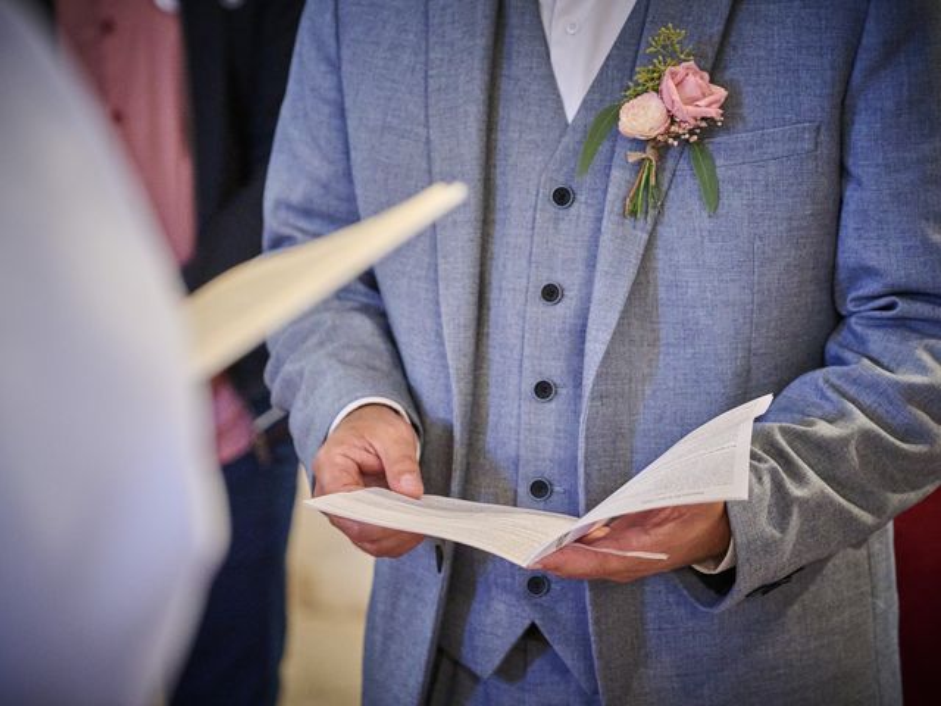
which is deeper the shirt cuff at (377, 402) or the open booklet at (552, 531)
the shirt cuff
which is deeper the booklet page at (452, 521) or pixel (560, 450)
pixel (560, 450)
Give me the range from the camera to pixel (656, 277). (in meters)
1.058 m
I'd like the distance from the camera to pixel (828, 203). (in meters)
1.045 m
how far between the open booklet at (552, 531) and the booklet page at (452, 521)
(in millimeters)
62 mm
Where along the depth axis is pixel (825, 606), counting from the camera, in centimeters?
108.3 cm
